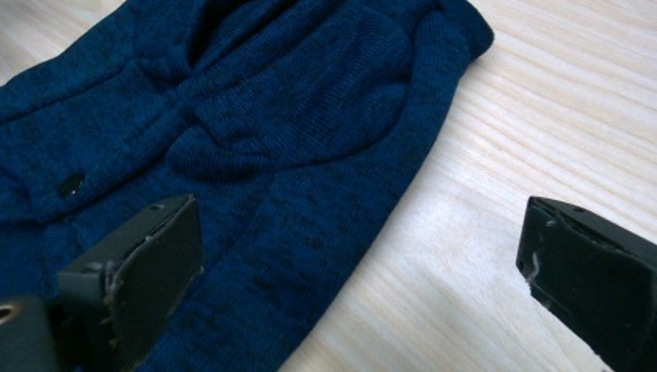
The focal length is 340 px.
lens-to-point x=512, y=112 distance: 0.158 metres.
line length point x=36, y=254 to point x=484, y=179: 0.189 metres.
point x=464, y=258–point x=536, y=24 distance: 0.142 metres.
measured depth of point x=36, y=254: 0.136 metres.
